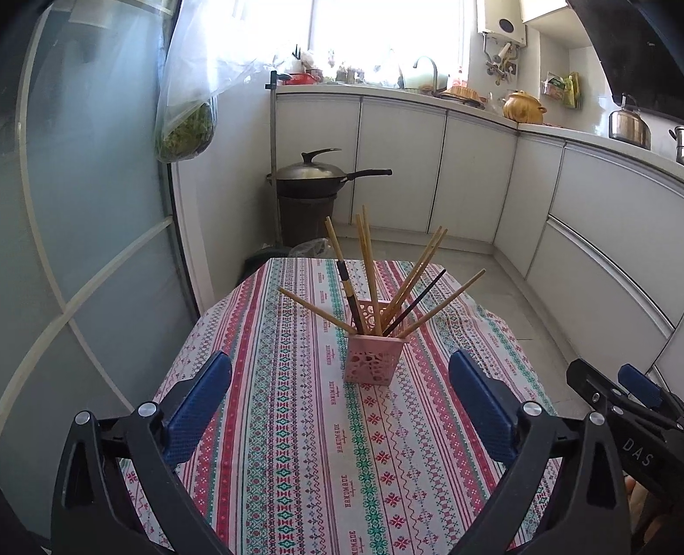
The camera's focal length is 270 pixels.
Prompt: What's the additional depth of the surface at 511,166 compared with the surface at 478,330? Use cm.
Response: 61.9 centimetres

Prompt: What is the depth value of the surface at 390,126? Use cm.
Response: 106.8 centimetres

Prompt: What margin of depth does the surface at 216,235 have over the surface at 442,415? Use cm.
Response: 44.2 centimetres

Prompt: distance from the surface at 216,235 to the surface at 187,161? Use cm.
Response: 39.8 centimetres

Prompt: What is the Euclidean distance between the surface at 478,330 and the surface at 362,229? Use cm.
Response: 31.8 centimetres

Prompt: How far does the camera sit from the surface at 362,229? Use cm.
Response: 34.1 centimetres

